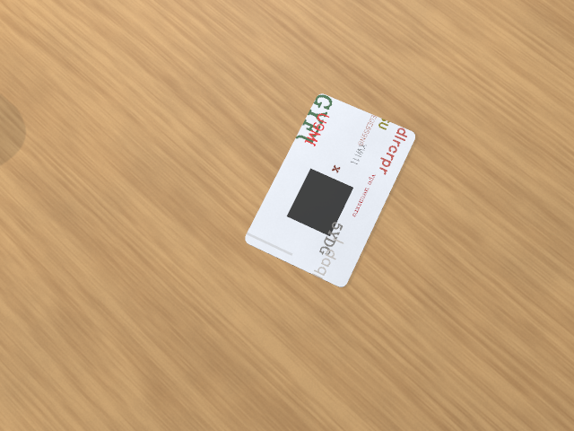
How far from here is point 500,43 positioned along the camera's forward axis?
13.60 inches

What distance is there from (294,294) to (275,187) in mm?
53

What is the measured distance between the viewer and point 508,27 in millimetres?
347

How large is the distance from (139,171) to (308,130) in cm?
8.8

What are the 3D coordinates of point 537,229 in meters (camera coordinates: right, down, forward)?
(0.119, 0.007, 0.320)

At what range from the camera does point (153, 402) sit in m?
0.311

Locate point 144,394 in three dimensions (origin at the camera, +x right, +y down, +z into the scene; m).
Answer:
(-0.066, 0.083, 0.313)

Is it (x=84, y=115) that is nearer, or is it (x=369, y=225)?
(x=369, y=225)

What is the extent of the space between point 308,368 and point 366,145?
0.112 meters

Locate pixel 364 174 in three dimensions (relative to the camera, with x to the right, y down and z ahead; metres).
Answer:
(0.038, -0.020, 0.332)

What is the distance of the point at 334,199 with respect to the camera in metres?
0.329

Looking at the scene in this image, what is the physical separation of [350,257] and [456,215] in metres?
0.055

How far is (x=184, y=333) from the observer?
318 millimetres

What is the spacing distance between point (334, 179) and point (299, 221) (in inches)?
1.08

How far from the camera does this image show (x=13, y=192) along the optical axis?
0.342 metres

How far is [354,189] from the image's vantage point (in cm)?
33.0

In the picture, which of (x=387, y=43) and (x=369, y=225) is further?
(x=387, y=43)

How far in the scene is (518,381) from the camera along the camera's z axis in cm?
30.4

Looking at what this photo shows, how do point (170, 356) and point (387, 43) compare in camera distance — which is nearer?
point (170, 356)

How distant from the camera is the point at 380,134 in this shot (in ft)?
1.104

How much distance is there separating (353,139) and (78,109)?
0.143 m
